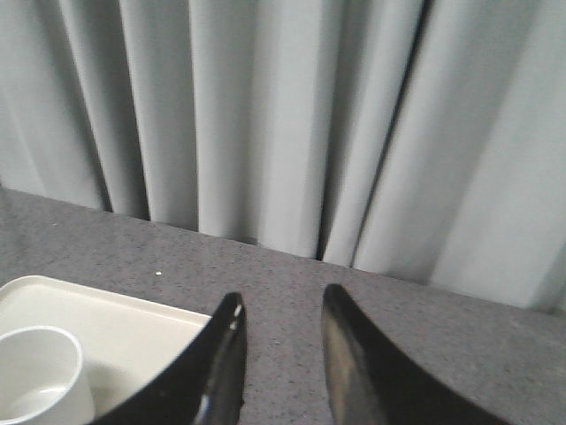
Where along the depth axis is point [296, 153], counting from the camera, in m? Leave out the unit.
0.557
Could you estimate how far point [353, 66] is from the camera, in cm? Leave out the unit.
51.4
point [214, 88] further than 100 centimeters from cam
Nope
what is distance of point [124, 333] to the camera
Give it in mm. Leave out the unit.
505
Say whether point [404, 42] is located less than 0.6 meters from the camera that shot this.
Yep
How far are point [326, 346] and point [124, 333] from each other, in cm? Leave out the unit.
45.5
